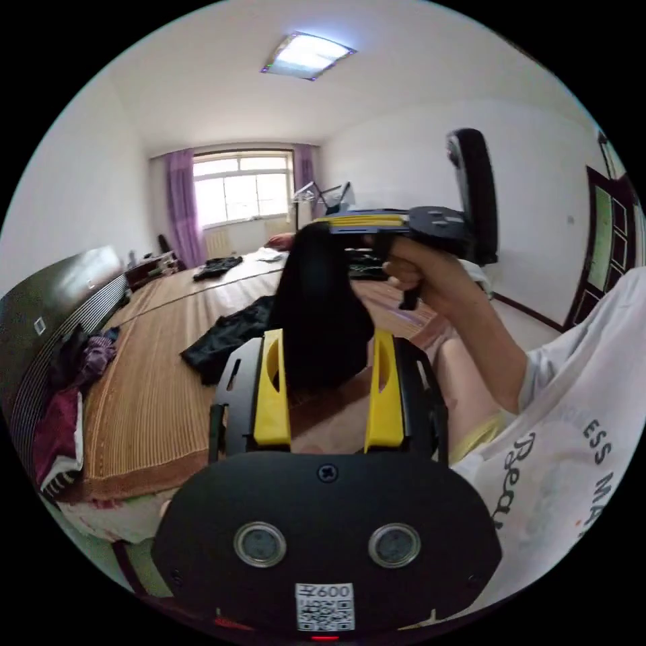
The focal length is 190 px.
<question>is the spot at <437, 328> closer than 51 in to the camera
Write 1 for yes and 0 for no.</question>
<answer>1</answer>
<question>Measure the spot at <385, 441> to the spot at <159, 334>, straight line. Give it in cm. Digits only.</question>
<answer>95.3</answer>
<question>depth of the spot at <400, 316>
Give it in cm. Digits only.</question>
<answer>68.1</answer>
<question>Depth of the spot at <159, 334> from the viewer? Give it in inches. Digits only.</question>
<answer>25.3</answer>
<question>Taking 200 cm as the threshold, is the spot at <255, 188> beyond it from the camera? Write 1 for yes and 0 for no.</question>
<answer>1</answer>
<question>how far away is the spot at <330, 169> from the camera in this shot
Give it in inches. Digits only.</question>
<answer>146.2</answer>
